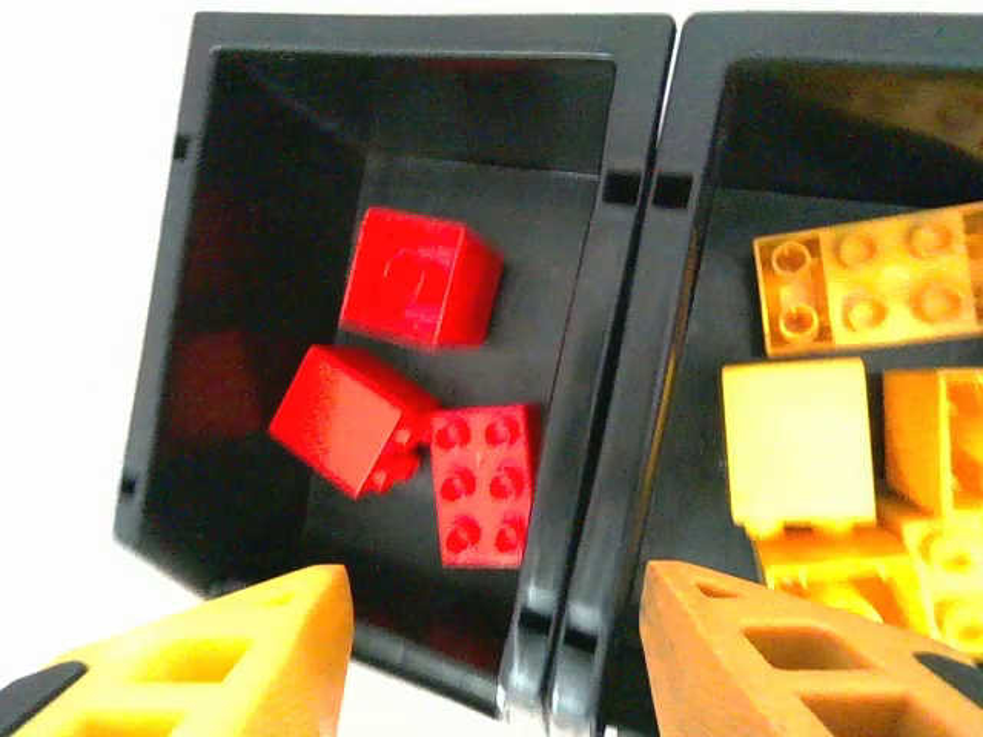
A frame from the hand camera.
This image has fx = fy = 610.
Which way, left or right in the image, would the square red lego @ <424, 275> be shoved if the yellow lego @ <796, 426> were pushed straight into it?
left
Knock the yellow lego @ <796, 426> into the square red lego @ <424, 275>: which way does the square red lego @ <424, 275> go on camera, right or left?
left
